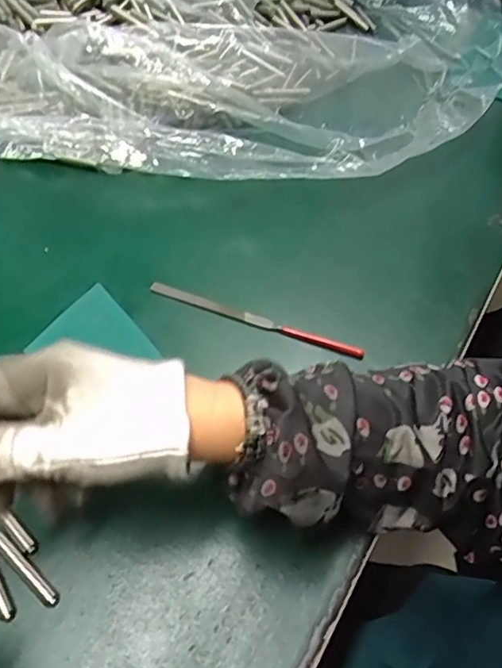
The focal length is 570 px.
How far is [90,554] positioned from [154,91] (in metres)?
0.353

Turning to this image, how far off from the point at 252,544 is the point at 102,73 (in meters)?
0.385

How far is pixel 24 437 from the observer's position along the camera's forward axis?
231 mm

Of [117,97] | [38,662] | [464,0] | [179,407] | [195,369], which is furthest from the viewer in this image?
[464,0]

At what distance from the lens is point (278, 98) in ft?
1.659

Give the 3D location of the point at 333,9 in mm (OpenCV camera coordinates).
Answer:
(94, -371, 635)

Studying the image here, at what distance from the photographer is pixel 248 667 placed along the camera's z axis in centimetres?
28.2

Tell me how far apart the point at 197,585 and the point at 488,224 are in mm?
361

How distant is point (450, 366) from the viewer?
0.322m

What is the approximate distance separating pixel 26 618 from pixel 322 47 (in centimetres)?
54.8

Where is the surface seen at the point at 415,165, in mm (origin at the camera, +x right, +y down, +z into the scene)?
(142, -146, 486)

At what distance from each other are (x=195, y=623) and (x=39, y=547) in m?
0.093

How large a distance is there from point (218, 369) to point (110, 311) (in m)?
0.086

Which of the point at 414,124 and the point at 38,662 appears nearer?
the point at 38,662

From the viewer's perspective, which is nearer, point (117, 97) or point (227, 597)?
point (227, 597)

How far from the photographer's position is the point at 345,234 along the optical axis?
467mm

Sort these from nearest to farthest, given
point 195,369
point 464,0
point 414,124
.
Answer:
point 195,369
point 414,124
point 464,0

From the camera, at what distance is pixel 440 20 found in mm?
613

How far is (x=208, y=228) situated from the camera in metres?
0.456

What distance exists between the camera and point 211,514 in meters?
0.322

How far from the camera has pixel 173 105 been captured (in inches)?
18.31

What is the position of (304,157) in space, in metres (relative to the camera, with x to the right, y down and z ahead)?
(0.046, -0.150, 0.477)

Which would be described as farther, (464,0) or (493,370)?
(464,0)
